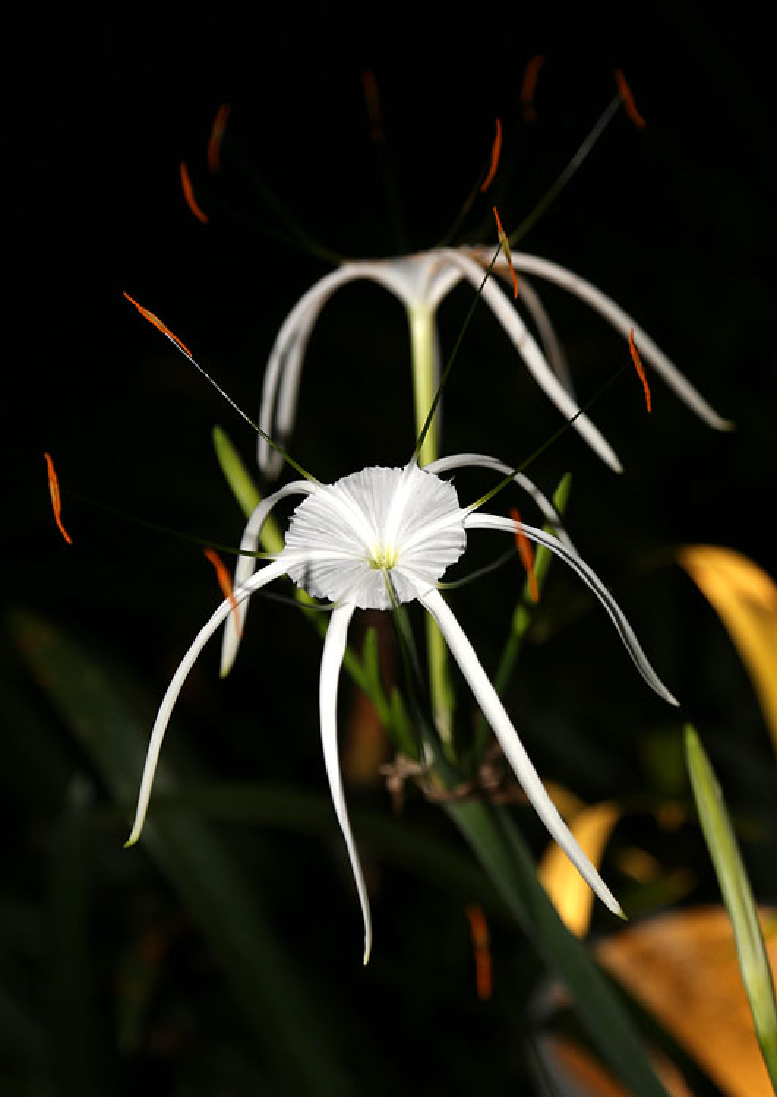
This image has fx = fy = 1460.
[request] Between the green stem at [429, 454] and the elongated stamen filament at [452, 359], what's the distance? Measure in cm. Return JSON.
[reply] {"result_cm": 6.8}
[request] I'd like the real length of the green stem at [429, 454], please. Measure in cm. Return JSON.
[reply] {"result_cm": 15.6}
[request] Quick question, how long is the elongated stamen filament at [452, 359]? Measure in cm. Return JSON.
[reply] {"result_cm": 7.2}
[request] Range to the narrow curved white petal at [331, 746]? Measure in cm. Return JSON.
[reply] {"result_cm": 41.1}
